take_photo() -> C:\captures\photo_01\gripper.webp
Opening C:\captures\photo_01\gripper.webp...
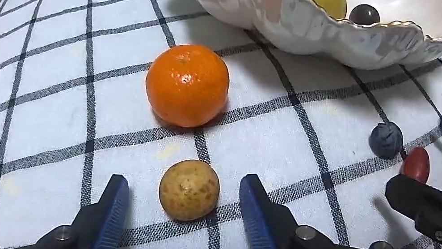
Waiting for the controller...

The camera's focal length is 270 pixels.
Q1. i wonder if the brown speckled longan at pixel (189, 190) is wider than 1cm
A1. yes

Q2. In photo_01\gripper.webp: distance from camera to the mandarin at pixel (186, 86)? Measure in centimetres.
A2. 13.0cm

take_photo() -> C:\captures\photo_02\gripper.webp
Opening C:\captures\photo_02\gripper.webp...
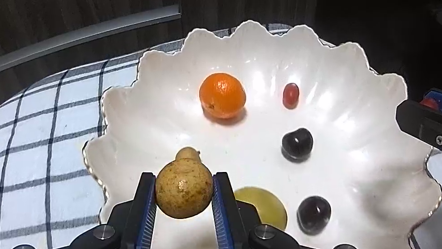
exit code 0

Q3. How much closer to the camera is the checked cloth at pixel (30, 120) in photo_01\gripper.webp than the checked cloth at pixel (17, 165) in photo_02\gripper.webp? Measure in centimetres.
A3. 10.7cm

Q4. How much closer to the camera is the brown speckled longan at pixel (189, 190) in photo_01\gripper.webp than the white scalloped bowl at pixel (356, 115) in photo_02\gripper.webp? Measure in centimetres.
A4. 13.4cm

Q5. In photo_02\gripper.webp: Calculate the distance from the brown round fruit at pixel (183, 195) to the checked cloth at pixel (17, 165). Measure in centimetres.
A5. 24.7cm

